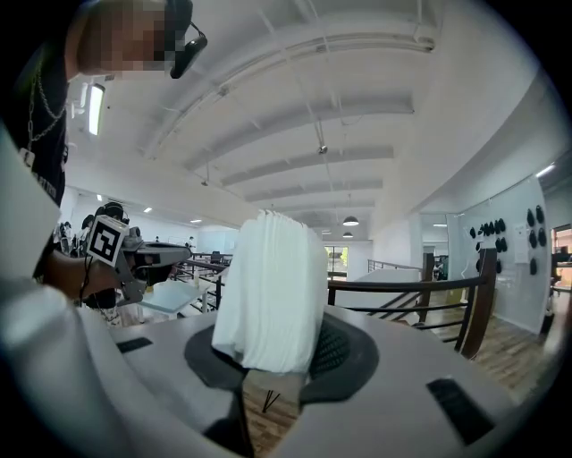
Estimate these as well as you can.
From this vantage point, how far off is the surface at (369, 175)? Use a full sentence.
The camera is separated from the surface at (369, 175) by 3.65 meters.

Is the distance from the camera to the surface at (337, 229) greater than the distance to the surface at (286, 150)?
yes

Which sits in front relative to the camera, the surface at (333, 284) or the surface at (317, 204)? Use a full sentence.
Between the surface at (317, 204) and the surface at (333, 284), the nearer to the camera turns out to be the surface at (333, 284).

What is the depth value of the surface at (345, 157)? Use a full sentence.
The surface at (345, 157) lies at roughly 2.99 meters from the camera.

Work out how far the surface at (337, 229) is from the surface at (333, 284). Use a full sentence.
The surface at (337, 229) and the surface at (333, 284) are 6.20 meters apart.

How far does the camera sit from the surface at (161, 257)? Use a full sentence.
The range from the camera to the surface at (161, 257) is 0.20 meters.

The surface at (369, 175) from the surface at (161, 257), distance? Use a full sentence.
The vector from the surface at (369, 175) to the surface at (161, 257) has a length of 4.80 meters.

